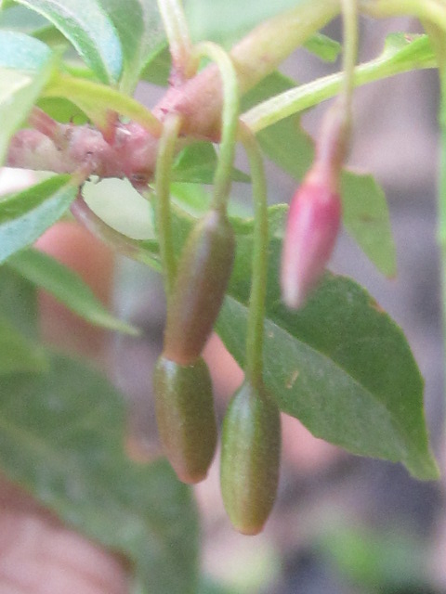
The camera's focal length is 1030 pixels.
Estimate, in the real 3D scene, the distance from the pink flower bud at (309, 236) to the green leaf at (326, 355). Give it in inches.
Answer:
Approximately 1.3 inches
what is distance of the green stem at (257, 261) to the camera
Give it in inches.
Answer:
Approximately 3.4 inches
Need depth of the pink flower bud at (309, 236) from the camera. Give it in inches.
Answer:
Approximately 2.9 inches
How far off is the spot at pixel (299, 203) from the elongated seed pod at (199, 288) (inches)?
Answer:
Approximately 0.5 inches
